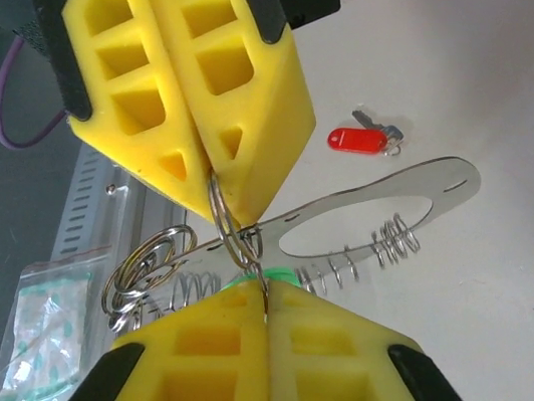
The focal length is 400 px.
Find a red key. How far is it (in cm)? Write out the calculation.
Location: (355, 140)
Opposite edges: (327, 138), (386, 142)
Size in the image = √((386 - 327)² + (142 - 138)²) = 59 px
Physical size ≈ 4.8 cm
Distance = focal length × physical size / size in the image = 400 × 4.8 / 59 = 32.5 cm
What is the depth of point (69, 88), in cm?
8.5
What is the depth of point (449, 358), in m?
0.22
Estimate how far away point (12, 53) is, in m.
0.34
